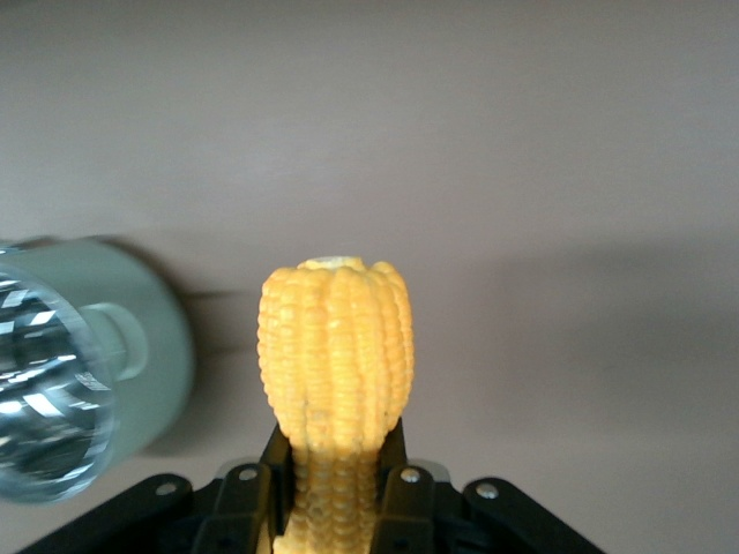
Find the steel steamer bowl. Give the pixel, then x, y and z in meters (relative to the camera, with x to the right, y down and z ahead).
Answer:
(58, 380), at (-0.313, 0.101, 0.441)

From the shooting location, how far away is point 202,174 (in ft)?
1.511

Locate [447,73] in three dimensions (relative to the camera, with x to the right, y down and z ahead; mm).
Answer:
(66, -182, 393)

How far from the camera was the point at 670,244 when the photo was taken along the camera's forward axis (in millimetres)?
384

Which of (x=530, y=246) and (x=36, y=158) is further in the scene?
(x=36, y=158)

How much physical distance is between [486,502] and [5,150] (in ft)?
2.073

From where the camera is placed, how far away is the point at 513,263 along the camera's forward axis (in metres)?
0.414

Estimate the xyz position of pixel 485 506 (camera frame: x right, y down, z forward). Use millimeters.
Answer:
(26, 53, 103)

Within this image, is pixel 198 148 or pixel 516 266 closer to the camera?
pixel 516 266

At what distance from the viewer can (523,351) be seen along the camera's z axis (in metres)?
0.430

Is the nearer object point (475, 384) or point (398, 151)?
point (398, 151)

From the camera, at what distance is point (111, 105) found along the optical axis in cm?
46.6

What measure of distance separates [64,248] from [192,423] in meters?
0.238

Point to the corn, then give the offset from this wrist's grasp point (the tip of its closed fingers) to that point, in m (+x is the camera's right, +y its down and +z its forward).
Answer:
(336,345), offset (0.001, -0.041, -0.036)

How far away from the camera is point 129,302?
0.434m

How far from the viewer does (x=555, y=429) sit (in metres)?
0.440

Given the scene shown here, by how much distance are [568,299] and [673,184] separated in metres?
0.129

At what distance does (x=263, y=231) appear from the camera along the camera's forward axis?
1.505 ft

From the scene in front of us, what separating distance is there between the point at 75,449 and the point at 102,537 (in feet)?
1.411
